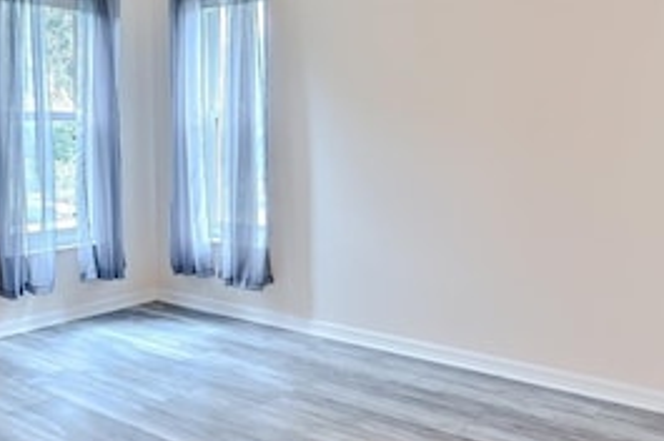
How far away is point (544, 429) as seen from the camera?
10.5 ft

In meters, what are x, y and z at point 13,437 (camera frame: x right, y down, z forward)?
(-1.31, 0.87, 3.17)

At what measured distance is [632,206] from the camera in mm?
3315

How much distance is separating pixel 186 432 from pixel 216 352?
1052 millimetres

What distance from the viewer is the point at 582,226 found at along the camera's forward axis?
3469mm

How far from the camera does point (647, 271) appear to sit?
331cm

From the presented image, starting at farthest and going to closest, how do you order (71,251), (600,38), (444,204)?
(71,251) > (444,204) > (600,38)

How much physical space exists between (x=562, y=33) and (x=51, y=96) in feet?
10.1

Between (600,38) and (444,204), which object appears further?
(444,204)

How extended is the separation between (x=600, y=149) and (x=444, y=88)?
0.87 meters

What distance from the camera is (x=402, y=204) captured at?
13.5 feet

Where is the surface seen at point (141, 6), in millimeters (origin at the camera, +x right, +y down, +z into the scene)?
(-1360, -1544, 5102)

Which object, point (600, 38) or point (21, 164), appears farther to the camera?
point (21, 164)

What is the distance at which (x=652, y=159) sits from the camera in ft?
10.6

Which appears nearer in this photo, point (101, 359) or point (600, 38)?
point (600, 38)

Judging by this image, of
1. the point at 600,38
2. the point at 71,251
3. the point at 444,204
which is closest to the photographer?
the point at 600,38

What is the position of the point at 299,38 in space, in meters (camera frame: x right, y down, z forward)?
(-0.20, -1.13, 4.41)

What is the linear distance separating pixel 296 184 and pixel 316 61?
2.52 ft

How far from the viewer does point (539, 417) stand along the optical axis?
3.33 m

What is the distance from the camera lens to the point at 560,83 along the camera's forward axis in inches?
136

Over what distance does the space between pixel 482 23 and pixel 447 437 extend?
1968 mm

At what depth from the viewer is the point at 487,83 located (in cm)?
368

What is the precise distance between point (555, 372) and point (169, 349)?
209 centimetres
